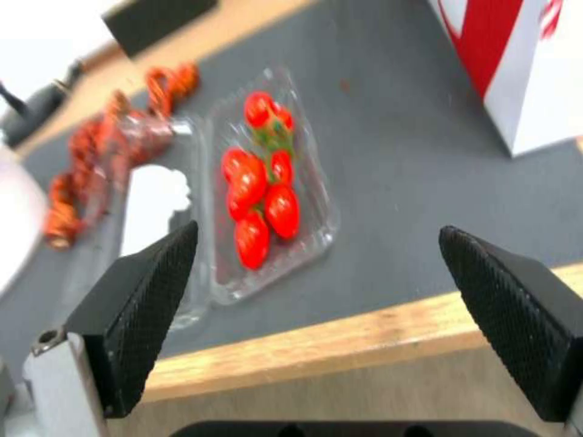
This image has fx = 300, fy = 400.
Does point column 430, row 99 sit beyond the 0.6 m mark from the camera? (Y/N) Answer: N
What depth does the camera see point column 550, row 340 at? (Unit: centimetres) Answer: roughly 7.1 cm
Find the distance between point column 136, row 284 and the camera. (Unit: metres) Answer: roughly 0.081 m
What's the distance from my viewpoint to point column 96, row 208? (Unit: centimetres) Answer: roughly 36.0 cm
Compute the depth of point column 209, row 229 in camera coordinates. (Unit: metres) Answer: roughly 0.287 m
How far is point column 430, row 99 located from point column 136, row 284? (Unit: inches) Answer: roughly 10.3 in
